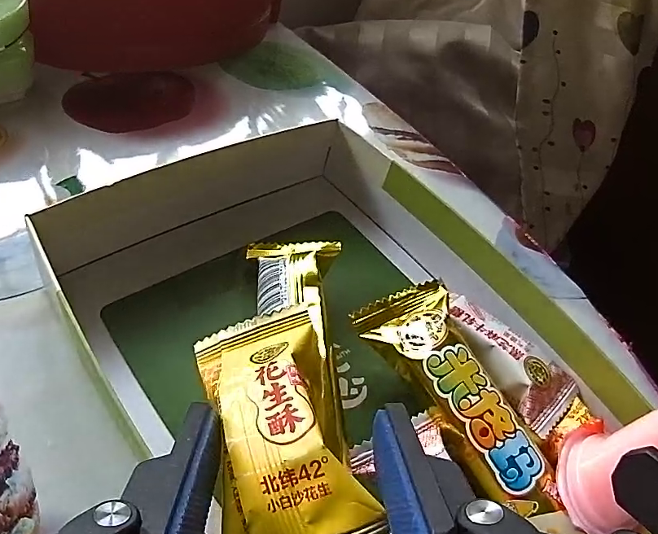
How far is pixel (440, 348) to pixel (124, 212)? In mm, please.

127 mm

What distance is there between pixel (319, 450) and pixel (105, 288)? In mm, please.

112 mm

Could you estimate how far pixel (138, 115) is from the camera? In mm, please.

264 mm

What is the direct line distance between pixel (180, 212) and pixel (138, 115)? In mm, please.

101 mm

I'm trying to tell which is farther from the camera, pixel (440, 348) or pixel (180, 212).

pixel (180, 212)

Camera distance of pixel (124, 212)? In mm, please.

180 mm

